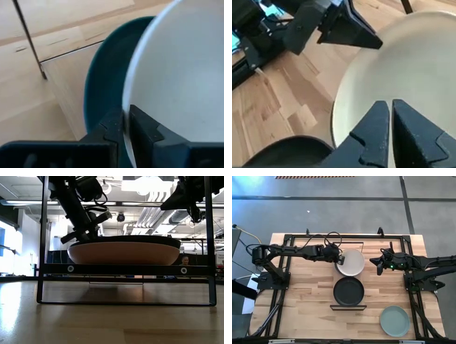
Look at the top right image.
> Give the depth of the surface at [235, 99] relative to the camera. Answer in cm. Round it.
The surface at [235, 99] appears at a camera distance of 64cm.
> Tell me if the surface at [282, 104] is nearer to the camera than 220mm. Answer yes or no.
No.
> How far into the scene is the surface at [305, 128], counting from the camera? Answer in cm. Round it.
The depth of the surface at [305, 128] is 47cm.
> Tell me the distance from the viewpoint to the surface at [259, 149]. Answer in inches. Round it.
The depth of the surface at [259, 149] is 19in.
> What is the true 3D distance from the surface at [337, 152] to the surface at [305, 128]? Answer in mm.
A string stretched from the surface at [337, 152] to the surface at [305, 128] would measure 411mm.
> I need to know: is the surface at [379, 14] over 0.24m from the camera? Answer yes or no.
Yes.
